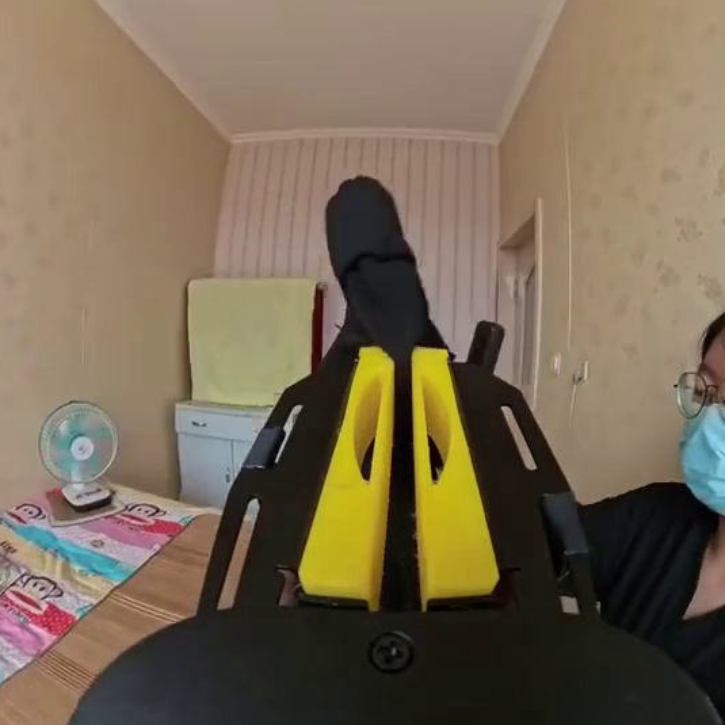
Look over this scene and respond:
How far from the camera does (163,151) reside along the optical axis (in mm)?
2129

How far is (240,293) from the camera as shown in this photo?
245.9cm

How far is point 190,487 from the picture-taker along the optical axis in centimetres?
246.7

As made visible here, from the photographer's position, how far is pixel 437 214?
2626mm

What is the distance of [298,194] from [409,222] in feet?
2.936

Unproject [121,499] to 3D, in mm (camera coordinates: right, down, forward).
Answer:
(-1096, 605, 1478)

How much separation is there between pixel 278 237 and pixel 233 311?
2.379 ft

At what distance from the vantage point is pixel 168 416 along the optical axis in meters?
2.338

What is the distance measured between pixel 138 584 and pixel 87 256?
5.174 ft

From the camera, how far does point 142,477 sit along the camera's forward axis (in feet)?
6.725

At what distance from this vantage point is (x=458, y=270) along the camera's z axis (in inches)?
103.33

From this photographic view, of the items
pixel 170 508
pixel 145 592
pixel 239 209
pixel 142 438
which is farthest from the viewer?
pixel 239 209

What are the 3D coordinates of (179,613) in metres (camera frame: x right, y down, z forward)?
(-0.527, 0.687, 0.868)

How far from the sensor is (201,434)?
242.5cm

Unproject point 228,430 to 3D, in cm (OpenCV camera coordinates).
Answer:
(-87.6, 43.5, 238.9)

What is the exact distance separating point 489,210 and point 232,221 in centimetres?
200.9

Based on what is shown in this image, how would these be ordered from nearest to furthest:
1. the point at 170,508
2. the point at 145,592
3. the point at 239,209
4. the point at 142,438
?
1. the point at 145,592
2. the point at 170,508
3. the point at 142,438
4. the point at 239,209

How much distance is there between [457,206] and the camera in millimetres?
2601

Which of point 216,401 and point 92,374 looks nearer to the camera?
point 92,374

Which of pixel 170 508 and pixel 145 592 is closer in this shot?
pixel 145 592

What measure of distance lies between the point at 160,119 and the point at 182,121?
23.9cm

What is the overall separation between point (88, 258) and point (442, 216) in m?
2.286

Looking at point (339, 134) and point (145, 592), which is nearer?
point (145, 592)
